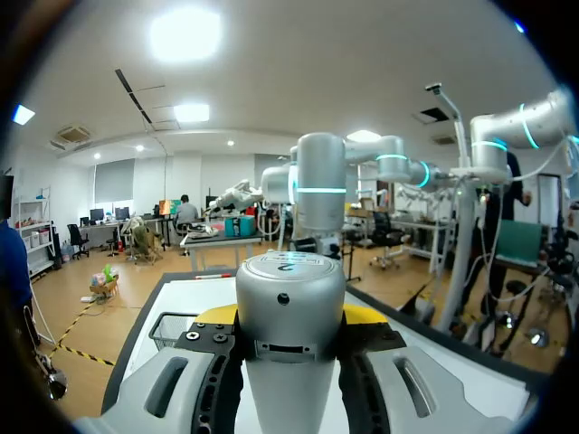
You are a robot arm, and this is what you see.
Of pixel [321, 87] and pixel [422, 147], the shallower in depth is pixel [321, 87].
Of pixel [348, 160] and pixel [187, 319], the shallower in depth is pixel [187, 319].
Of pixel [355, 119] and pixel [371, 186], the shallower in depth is pixel [355, 119].
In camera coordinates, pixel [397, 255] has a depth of 3.28 metres.
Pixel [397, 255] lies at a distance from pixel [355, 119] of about 2.71 metres.
